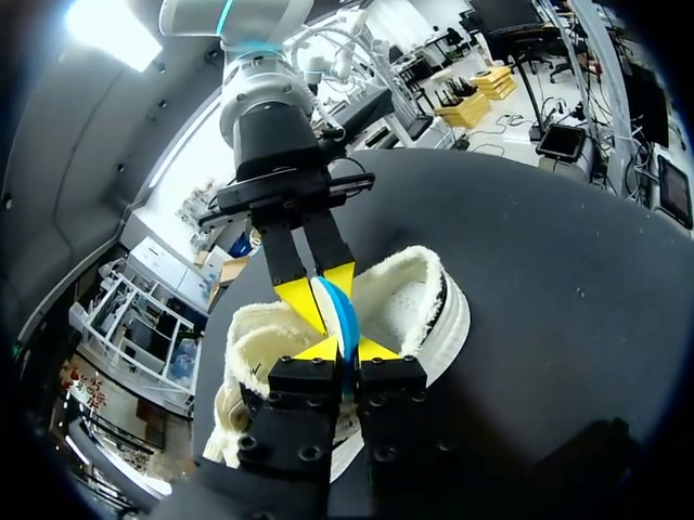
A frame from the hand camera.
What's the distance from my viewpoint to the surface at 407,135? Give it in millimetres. 1310
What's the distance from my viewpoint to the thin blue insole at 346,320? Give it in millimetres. 108
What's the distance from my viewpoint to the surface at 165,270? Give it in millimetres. 3184
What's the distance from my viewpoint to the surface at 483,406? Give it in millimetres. 95
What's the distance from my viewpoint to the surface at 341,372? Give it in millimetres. 96
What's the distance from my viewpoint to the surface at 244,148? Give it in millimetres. 136
